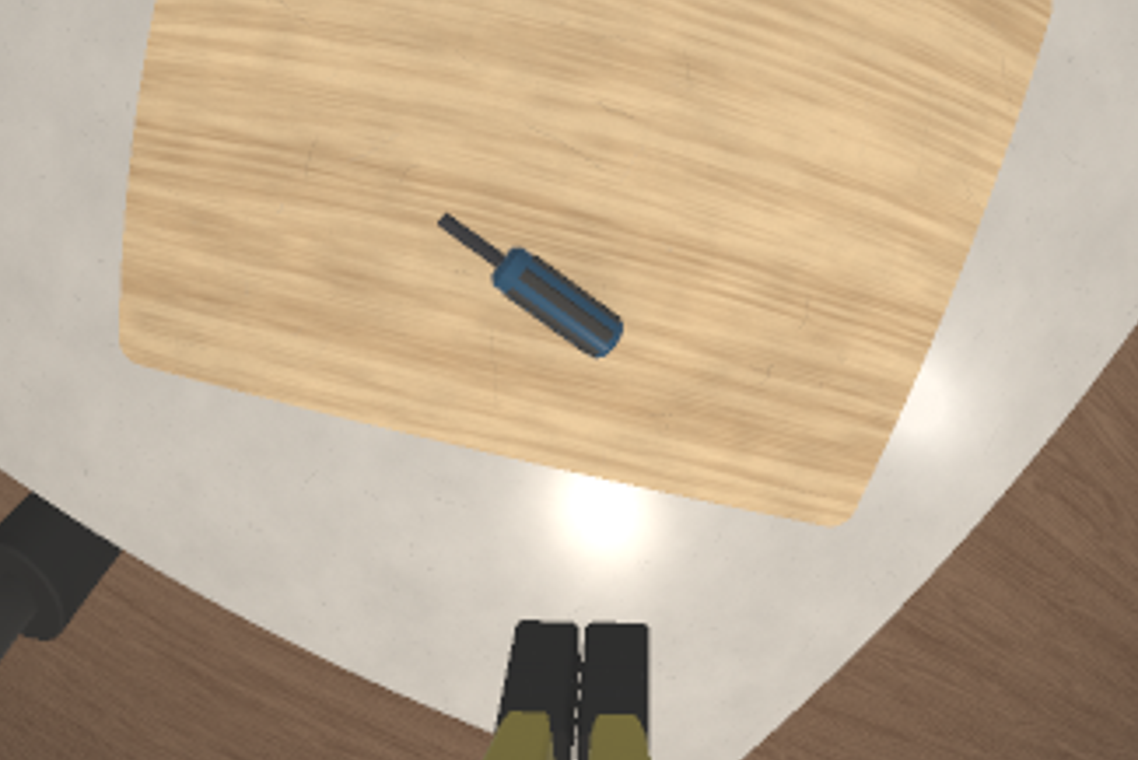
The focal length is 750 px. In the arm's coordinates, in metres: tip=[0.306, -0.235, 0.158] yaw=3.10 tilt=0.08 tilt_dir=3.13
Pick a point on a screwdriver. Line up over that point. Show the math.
Screwdriver: pixel (544, 292)
Going straight down, the gripper lands at: (577, 274)
Offset right in the image ≈ -0.015 m
Offset up in the image ≈ -0.002 m
Image right, in the arm's axes = (cos(yaw), sin(yaw)) = (cos(3.10), sin(3.10)) = (-0.999, 0.042)
Image up, in the arm's axes = (-sin(yaw), cos(yaw)) = (-0.042, -0.999)
Move = offset right × image right + offset up × image up = -0.015 × (-0.999, 0.042) + (-0.002) × (-0.042, -0.999) = (0.015, 0.001) m
Target = tip + move = (0.306, -0.235) + (0.015, 0.001) = (0.321, -0.234) m
Length of the move = √(0.015² + 0.001²) = 0.015 m
Already lined up (within 0.02 m)? 0.015 < 0.02, so yes
